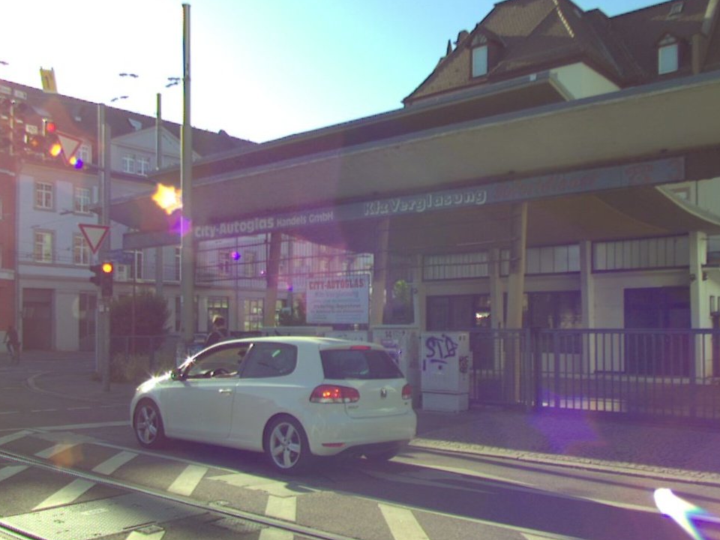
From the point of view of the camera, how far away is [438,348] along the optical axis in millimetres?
13415

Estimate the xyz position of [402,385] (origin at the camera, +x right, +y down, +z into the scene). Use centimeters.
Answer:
(48, 128, 847)

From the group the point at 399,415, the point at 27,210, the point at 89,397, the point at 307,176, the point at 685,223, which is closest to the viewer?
the point at 399,415

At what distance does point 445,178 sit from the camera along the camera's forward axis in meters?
14.8

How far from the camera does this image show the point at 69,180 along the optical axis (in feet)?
185

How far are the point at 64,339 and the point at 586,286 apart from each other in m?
42.9

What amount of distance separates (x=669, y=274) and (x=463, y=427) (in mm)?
13660

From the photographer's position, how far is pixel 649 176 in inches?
481

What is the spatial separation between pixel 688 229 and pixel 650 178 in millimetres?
10435

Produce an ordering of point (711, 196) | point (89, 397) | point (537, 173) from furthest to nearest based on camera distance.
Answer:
point (711, 196) > point (89, 397) > point (537, 173)

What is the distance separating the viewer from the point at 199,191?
18.1 m

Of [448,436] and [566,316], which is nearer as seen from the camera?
[448,436]

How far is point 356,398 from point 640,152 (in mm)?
7294

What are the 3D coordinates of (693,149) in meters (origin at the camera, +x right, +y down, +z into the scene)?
(5.18, -1.81, 11.90)

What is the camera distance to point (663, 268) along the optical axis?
74.5ft

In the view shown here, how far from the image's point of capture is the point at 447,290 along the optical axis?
27.9 meters

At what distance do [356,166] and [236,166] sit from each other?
15.6 ft

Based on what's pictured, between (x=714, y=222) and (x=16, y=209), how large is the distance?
4724 cm

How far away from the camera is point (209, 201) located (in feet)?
60.5

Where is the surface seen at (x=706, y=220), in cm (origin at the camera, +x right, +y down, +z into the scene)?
(890, -123, 1959)

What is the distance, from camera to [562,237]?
22.6m

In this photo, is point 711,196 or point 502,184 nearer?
point 502,184
